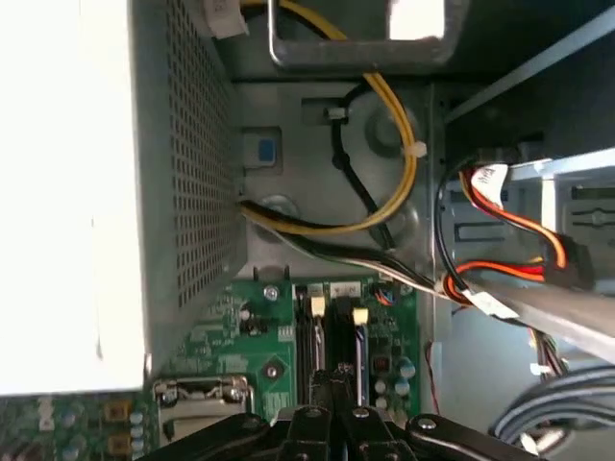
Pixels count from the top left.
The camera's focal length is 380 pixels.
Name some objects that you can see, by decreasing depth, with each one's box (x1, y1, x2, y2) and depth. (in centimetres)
- black cable: [331, 119, 395, 250], 21.1 cm
- black cable: [339, 81, 399, 109], 20.7 cm
- green motherboard: [0, 278, 420, 461], 20.6 cm
- black cable: [279, 232, 434, 288], 20.0 cm
- black cable: [240, 200, 339, 229], 18.9 cm
- black cable: [507, 366, 615, 410], 15.8 cm
- orange and black cable: [459, 171, 567, 269], 15.7 cm
- black cable: [493, 385, 615, 437], 15.6 cm
- black cable: [433, 157, 475, 291], 15.2 cm
- black cable: [498, 400, 615, 443], 15.0 cm
- orange and black cable: [443, 260, 545, 304], 14.7 cm

